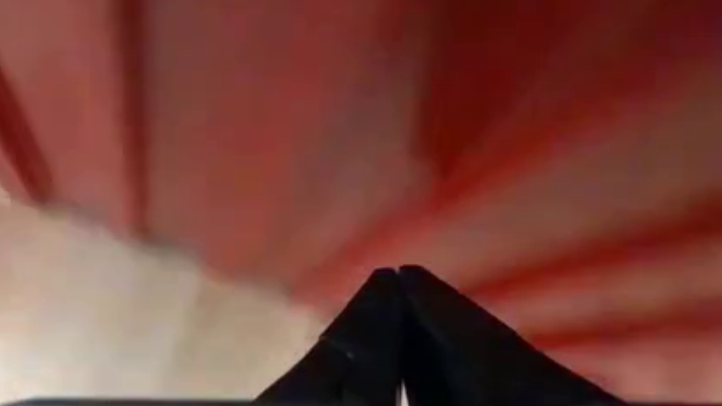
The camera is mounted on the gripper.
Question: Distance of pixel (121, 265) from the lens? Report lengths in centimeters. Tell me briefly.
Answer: From where the picture was taken, pixel (121, 265) is about 18.6 centimeters away.

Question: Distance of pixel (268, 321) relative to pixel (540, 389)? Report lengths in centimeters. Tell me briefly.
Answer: The distance of pixel (540, 389) from pixel (268, 321) is about 14.5 centimeters.

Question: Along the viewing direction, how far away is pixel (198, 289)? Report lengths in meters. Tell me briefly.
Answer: The distance from the camera to pixel (198, 289) is 0.191 meters.

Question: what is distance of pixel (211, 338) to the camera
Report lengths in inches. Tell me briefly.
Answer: In this image, the depth of pixel (211, 338) is roughly 7.4 inches.

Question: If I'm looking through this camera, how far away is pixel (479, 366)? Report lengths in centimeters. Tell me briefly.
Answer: Pixel (479, 366) is at a depth of 6.6 centimeters.

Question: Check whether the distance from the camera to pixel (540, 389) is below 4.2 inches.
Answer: yes

